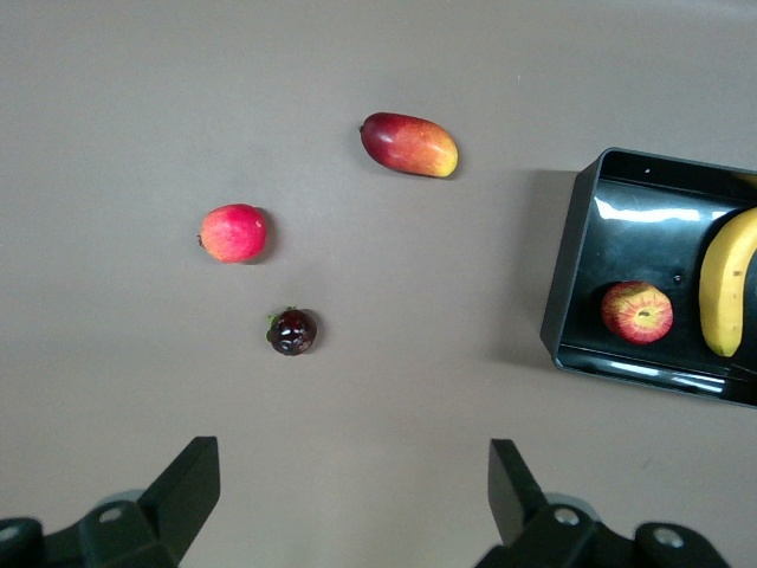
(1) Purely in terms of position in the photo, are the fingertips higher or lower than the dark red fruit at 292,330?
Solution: lower
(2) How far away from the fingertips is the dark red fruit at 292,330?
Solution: 42.7 centimeters
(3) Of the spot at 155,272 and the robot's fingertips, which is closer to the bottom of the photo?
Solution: the robot's fingertips
